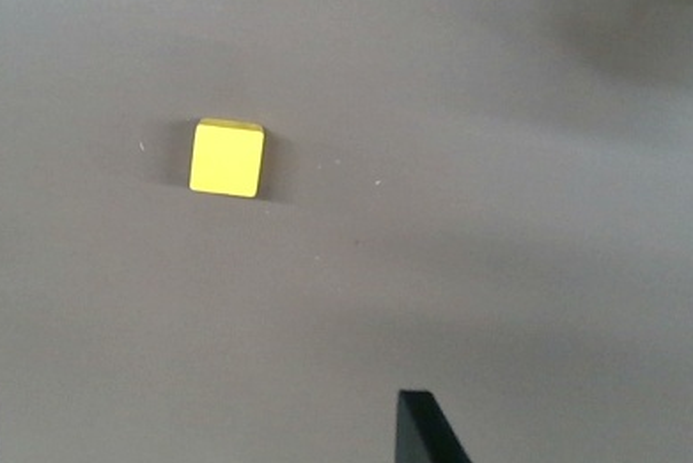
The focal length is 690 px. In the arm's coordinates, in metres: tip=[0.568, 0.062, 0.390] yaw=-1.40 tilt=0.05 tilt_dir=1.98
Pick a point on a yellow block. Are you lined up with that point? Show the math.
Yellow block: at (229, 146)
Where the gripper would land: (249, 177)
Error right in the image ≈ -0.014 m
Error up in the image ≈ 0.024 m
Image right, in the arm's axes = (cos(yaw), sin(yaw)) = (cos(-1.40), sin(-1.40)) = (0.170, -0.985)
Image up, in the arm's axes = (-sin(yaw), cos(yaw)) = (0.985, 0.170)
Move = error right × image right + error up × image up = -0.014 × (0.170, -0.985) + 0.024 × (0.985, 0.170) = (0.021, 0.018) m
New position = tip + move = (0.568, 0.062) + (0.021, 0.018) = (0.589, 0.080) m
Length of the move = √(0.021² + 0.018²) = 0.028 m
Lined up (within 0.02 m)? 0.028 ≥ 0.02, so no
